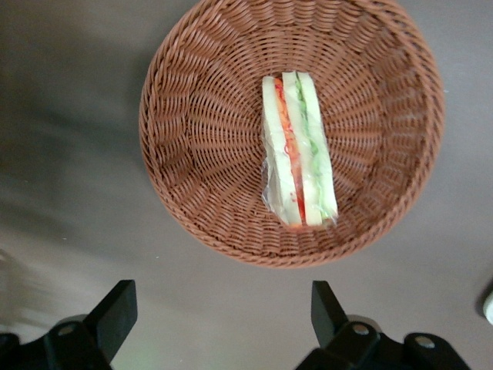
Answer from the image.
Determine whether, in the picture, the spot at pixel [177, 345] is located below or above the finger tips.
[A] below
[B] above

A

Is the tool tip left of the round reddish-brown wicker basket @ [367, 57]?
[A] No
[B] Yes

B

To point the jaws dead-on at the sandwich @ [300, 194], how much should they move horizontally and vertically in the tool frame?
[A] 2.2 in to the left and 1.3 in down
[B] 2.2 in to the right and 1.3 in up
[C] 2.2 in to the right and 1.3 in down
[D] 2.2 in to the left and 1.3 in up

B

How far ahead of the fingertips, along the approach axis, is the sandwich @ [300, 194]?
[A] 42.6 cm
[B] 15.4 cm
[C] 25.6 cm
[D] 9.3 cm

D

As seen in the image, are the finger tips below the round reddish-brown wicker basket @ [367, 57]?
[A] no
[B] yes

B

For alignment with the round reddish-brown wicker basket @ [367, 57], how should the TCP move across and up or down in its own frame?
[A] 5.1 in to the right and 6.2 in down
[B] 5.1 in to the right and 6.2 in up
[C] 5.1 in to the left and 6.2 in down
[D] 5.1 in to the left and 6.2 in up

B

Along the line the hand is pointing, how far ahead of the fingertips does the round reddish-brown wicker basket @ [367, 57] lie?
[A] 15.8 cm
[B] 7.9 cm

A

